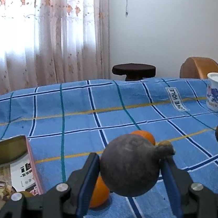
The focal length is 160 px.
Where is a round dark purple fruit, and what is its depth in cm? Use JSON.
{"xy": [130, 168], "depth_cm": 10.0}
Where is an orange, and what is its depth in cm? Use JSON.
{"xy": [98, 192], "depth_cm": 16.3}
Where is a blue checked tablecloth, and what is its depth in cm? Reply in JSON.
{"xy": [71, 120], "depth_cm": 35.6}
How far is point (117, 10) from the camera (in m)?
2.183
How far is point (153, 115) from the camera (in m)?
0.385
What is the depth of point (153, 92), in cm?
44.2
